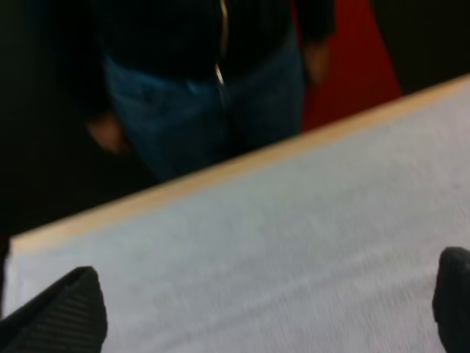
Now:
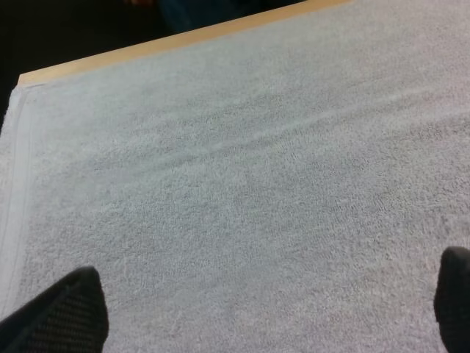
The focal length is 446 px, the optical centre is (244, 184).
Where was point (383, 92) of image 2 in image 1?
[351, 253]
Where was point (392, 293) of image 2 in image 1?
out of view
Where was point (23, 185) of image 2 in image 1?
out of view
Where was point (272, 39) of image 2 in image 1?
[246, 195]
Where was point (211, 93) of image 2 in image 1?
[199, 257]
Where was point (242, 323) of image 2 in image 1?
out of view
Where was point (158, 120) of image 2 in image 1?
[153, 290]
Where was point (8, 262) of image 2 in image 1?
out of view
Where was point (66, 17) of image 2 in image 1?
[29, 114]
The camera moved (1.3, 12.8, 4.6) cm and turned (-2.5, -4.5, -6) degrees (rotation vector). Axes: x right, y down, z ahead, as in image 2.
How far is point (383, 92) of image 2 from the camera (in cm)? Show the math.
Same point in image 1: (351, 253)
Lens distortion: small
Corrected for the turn = (351, 253) rotated by (2.5, 4.5, 6) degrees = (381, 247)
Parallax in y = 247 - 92 = 155 px
Pixels from centre = 247 - 184 = 63 px
Depth = (focal length * move down - pixels from centre * move ahead) / parallax = (446 * 12.8 - 63 * 4.6) / 155 = (5708.8 - 289.8) / 155 = 5419 / 155 = 35.0 cm
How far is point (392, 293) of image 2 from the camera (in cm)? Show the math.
Same point in image 1: out of view, so can't triangulate
Depth: about 25.6 cm
